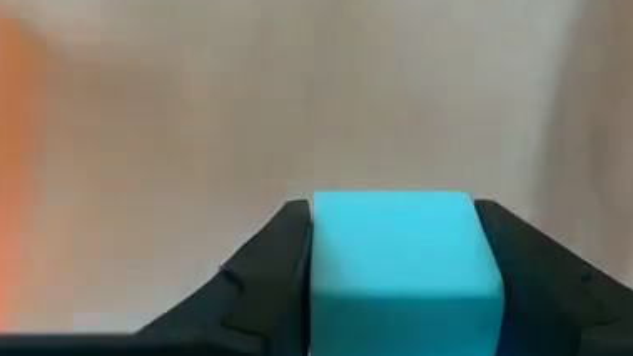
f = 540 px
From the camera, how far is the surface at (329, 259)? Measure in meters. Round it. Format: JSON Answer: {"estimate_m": 0.09}
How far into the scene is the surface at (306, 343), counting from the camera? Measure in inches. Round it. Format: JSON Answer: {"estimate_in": 4}
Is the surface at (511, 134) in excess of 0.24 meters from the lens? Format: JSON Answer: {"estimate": false}
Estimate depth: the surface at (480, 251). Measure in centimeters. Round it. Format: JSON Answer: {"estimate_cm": 9}
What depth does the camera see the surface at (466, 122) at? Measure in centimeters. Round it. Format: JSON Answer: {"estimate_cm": 15}
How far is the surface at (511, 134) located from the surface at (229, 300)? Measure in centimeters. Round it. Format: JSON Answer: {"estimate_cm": 11}
